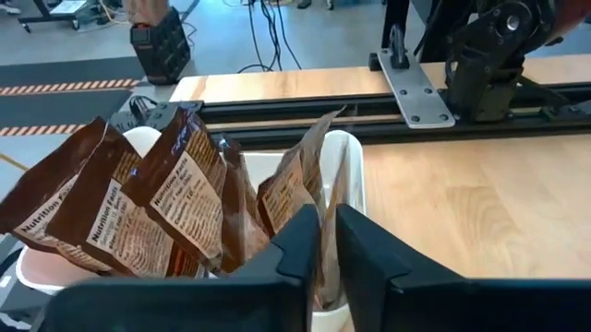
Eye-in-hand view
So is the tray seen at (355, 185) left of the fingers, or right of them?
right
How much approach distance remains between the fingertips and the tray seen at (355, 185)?
0.08 m
